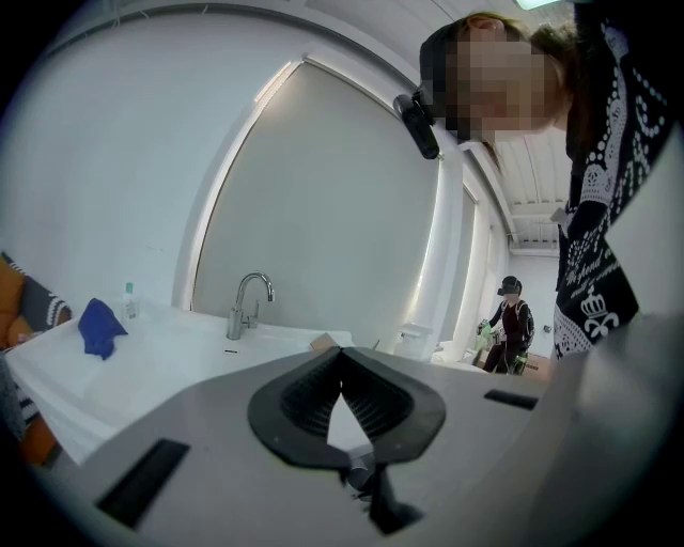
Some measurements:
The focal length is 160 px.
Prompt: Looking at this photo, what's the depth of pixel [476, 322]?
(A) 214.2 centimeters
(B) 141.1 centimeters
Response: (A)

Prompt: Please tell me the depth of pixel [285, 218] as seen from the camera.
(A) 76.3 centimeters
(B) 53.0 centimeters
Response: (A)

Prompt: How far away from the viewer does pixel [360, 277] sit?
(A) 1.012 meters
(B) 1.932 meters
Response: (A)

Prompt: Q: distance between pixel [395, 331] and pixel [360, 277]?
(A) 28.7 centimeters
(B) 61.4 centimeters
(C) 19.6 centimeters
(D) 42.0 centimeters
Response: (B)

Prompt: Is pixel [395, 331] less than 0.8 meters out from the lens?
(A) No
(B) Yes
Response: (A)

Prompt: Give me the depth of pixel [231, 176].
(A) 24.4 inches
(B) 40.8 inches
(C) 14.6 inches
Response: (A)

